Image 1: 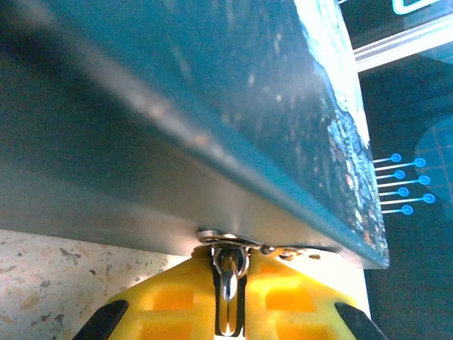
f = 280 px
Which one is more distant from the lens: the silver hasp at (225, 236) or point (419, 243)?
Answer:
point (419, 243)
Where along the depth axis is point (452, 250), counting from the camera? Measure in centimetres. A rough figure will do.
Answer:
49 centimetres
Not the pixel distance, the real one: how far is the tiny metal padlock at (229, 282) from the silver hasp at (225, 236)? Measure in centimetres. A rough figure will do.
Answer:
1 centimetre
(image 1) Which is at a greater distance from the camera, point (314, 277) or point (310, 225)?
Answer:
point (314, 277)
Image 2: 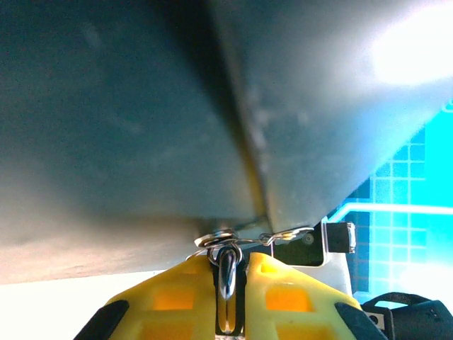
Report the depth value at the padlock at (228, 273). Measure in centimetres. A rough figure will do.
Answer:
7 centimetres
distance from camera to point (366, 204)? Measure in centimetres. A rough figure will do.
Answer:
61 centimetres
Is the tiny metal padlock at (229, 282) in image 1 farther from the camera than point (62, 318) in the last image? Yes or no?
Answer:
no
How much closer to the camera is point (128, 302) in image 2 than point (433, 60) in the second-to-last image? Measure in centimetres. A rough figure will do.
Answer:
53 centimetres
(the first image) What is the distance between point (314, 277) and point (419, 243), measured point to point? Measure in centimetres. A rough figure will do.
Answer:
38 centimetres
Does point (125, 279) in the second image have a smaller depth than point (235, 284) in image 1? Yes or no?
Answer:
no
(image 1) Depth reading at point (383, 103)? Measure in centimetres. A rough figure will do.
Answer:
62 centimetres
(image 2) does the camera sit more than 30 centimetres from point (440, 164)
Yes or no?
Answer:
yes
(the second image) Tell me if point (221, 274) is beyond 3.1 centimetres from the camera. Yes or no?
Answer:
yes
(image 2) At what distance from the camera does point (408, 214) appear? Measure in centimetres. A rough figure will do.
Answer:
59 centimetres
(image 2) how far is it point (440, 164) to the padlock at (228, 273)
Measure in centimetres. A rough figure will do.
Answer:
68 centimetres
